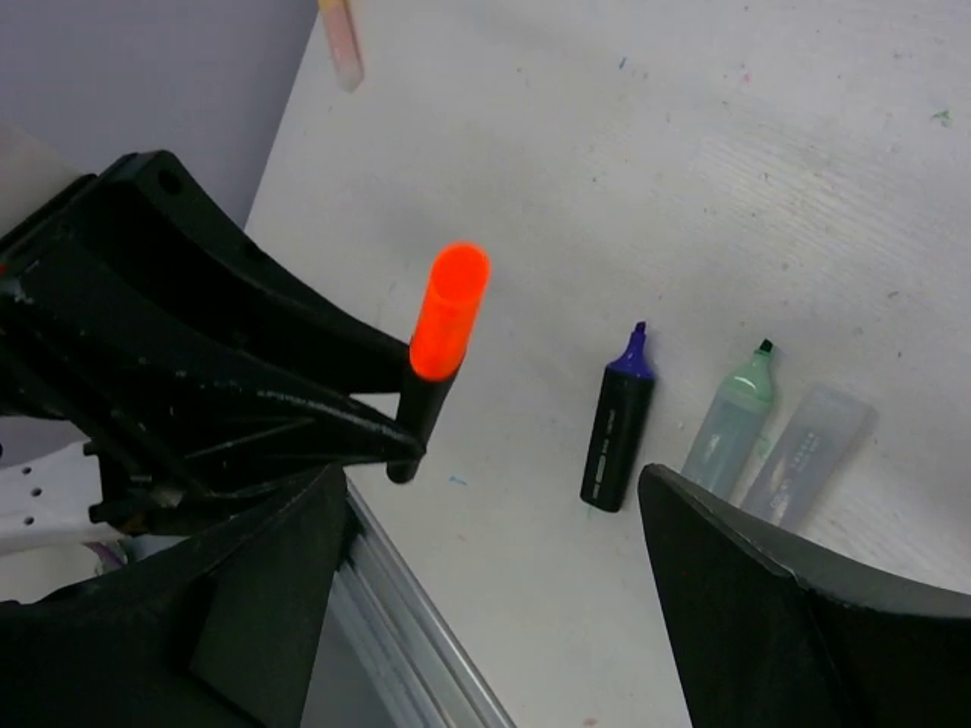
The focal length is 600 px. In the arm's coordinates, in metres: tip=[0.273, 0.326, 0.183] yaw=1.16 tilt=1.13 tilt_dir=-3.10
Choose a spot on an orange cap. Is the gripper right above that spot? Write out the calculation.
Orange cap: pixel (460, 269)
Going straight down, the gripper lands at: (732, 433)
Gap right in the image ≈ -0.010 m
Gap up in the image ≈ 0.046 m
Image right, in the arm's axes = (cos(yaw), sin(yaw)) = (cos(1.16), sin(1.16)) = (0.399, 0.917)
Image up, in the arm's axes = (-sin(yaw), cos(yaw)) = (-0.917, 0.399)
Move = gap right · image right + gap up · image up = -0.010 · (0.399, 0.917) + 0.046 · (-0.917, 0.399) = (-0.046, 0.009) m
New position = tip + move = (0.273, 0.326) + (-0.046, 0.009) = (0.227, 0.335) m
Length of the move = √((-0.046)² + 0.009²) = 0.047 m
Lined up (within 0.02 m)? 0.047 ≥ 0.02, so no
